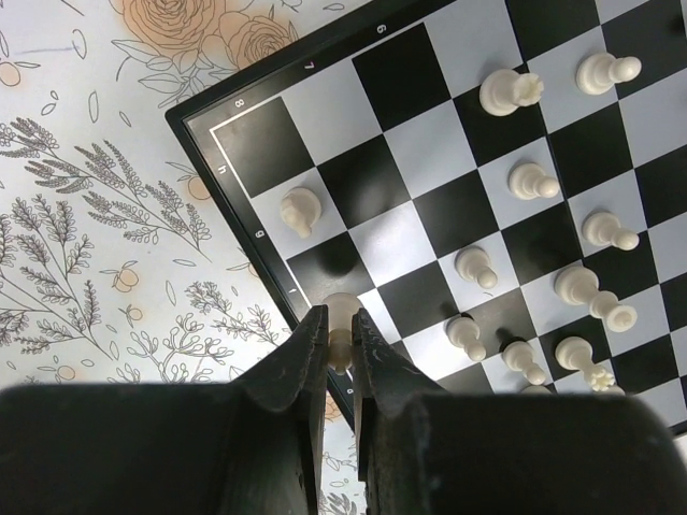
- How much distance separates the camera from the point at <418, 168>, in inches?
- About 7.1 in
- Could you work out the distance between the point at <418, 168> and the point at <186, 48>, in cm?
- About 11.1 cm
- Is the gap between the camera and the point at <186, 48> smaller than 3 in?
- No
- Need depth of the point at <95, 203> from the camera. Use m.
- About 0.196 m
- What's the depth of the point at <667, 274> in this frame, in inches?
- About 8.1 in
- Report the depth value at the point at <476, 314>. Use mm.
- About 206 mm
